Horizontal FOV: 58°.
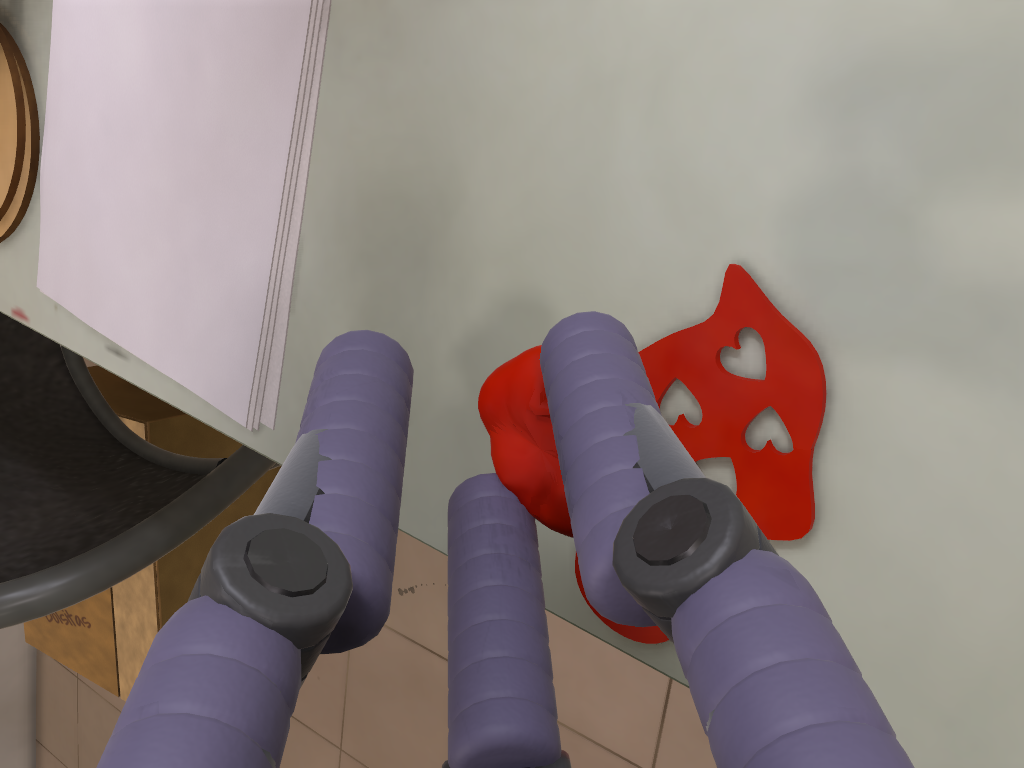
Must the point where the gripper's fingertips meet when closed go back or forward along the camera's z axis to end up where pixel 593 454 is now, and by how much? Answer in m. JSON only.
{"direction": "back", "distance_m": 0.025}

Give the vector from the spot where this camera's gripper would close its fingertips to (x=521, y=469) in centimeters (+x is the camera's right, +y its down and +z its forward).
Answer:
(0.5, 0.2, 1.0)

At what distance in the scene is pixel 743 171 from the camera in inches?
6.91

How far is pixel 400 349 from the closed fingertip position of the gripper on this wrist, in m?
0.019

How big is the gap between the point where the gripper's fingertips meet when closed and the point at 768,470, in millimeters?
74

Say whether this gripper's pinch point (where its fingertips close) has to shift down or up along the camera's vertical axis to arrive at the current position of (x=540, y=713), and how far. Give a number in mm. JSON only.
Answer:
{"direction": "down", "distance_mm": 29}

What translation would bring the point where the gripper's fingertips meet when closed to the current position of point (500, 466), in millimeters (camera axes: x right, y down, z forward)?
(2, 2, 13)

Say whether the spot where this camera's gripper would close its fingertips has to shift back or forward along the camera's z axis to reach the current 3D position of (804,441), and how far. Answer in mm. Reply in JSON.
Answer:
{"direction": "forward", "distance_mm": 45}

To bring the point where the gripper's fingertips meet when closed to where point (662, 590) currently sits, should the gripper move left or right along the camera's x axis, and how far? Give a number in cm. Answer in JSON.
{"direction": "right", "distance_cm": 1.8}

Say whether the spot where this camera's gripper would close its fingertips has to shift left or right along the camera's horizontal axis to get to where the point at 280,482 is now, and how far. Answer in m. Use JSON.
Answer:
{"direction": "left", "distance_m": 0.022}

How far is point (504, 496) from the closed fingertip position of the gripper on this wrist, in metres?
0.014

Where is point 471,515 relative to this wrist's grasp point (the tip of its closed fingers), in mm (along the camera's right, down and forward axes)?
(-2, 9, 9)

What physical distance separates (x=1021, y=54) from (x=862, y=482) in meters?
0.077

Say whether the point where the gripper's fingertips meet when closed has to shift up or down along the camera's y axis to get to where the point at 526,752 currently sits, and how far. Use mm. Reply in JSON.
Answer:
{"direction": "down", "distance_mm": 33}

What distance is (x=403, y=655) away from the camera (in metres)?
1.343

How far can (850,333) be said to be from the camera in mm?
169

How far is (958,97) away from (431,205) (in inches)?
4.58

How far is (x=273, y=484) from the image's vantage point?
10.3cm

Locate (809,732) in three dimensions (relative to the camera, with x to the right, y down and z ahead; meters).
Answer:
(0.022, 0.025, 0.067)

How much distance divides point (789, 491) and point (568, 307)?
0.201ft
